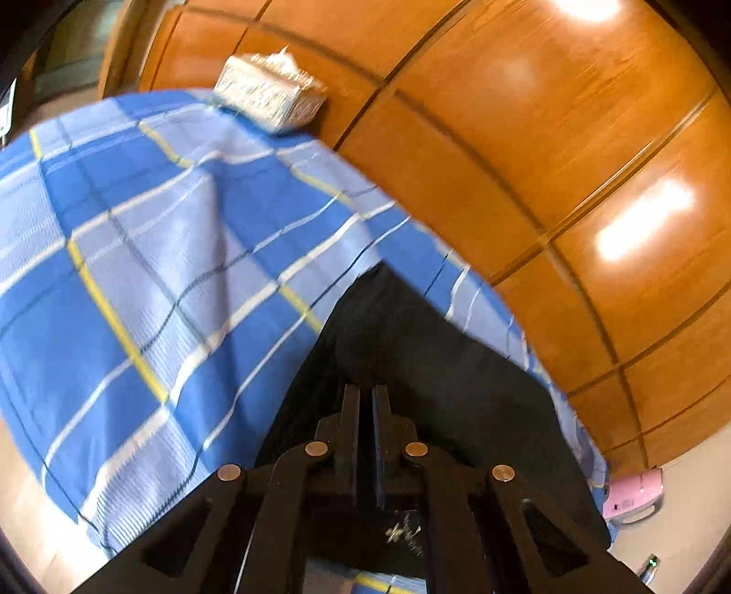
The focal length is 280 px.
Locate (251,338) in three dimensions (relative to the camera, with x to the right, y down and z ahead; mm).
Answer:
(-80, 16, 187)

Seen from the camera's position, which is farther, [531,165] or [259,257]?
[531,165]

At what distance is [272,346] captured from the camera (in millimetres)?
194

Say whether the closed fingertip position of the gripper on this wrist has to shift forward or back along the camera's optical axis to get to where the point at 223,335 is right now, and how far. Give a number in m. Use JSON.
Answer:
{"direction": "forward", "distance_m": 0.044}

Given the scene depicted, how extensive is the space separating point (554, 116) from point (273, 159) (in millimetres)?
433

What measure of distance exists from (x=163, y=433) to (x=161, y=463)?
18 mm

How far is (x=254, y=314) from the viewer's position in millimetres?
199

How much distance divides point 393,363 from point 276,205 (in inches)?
7.99

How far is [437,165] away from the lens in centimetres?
41.9

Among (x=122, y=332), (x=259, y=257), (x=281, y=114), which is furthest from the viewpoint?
(x=281, y=114)

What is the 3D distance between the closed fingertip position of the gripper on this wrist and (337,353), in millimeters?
69

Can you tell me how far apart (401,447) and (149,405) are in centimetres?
14.3

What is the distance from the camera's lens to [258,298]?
8.17 inches

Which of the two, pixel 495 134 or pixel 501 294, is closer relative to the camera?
pixel 495 134

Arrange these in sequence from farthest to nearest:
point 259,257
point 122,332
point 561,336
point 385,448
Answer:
point 561,336 > point 259,257 > point 122,332 > point 385,448

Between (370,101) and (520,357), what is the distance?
51.6 centimetres

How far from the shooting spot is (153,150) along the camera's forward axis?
20.3 centimetres

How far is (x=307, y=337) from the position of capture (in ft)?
0.708

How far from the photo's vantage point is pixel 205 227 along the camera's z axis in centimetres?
20.2

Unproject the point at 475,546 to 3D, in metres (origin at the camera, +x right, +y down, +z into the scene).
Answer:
(0.023, 0.047, 0.040)

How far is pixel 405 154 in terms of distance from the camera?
42.9 centimetres

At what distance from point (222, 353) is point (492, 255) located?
462mm

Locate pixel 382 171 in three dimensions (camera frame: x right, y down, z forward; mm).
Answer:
(33, -261, 459)

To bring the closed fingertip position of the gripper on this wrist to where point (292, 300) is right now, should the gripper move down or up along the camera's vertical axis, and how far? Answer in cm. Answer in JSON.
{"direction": "up", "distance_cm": 4.8}

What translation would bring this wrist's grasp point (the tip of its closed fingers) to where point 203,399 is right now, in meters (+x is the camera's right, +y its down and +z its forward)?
(-0.097, 0.015, 0.015)

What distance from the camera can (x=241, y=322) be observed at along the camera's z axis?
0.617 feet

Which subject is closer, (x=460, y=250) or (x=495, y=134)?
(x=495, y=134)
